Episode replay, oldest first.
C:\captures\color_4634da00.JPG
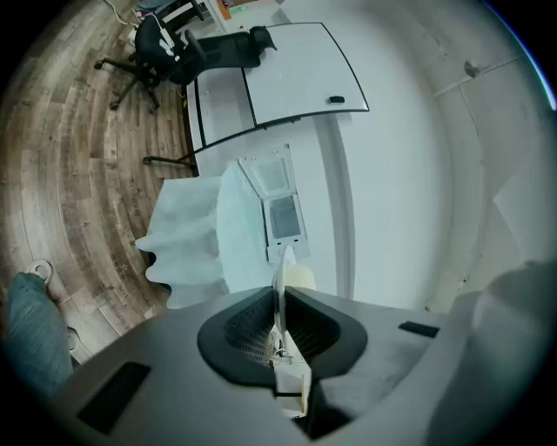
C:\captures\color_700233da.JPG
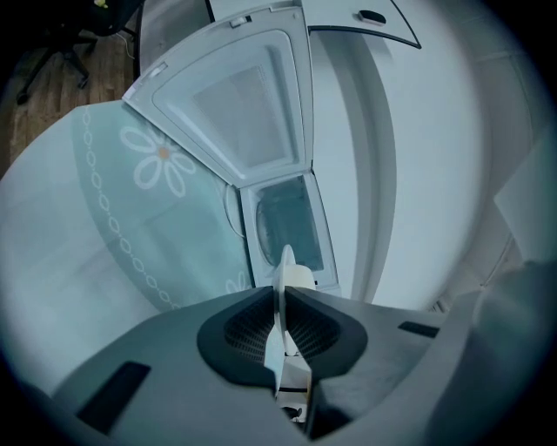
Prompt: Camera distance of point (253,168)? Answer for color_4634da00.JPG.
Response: About 63.5 centimeters.

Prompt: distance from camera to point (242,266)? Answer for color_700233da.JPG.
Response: About 36.6 centimeters.

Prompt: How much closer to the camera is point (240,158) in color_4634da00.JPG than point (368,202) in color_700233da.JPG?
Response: 16.4 centimeters.

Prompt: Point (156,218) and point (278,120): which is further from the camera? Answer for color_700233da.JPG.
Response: Point (278,120).

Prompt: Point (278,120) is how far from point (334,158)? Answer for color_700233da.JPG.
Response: About 57.3 centimeters.

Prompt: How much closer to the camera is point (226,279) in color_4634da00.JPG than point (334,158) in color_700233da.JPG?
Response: 31.5 centimeters.

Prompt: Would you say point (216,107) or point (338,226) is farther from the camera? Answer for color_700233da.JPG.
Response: Point (338,226).

